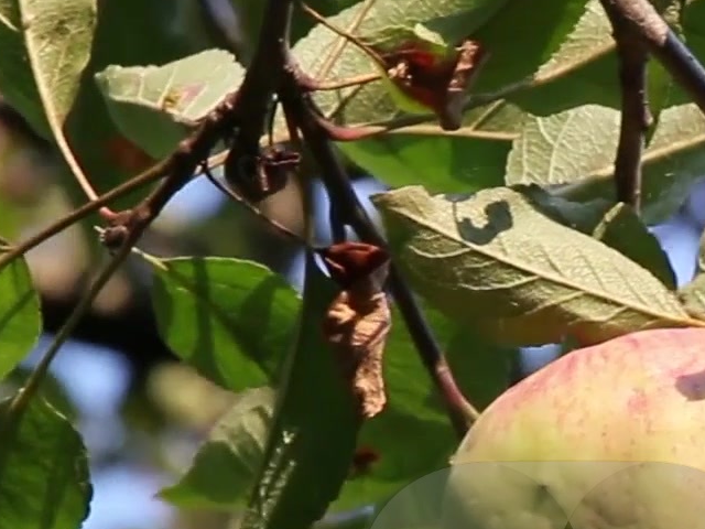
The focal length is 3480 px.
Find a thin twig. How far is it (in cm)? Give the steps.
Pixel: (378, 236)
Edge pixels: (294, 97), (472, 427)
Span in pixels = √((472 - 294)² + (427 - 97)²) = 375 px
Real span ≈ 6.5 cm
Distance = focal length · real span / span in pixels = 3480 · 6.5 / 375 = 60.3 cm
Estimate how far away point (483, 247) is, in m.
0.555
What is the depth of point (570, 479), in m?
0.528
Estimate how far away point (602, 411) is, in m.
0.530
